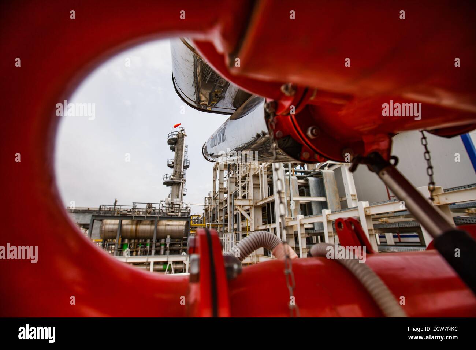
The hanging chain near (282, 215) and the metal rod near (416, 202) are 30.0 centimetres apart.
From the lens, the hanging chain near (282, 215) is about 53.5 centimetres away.
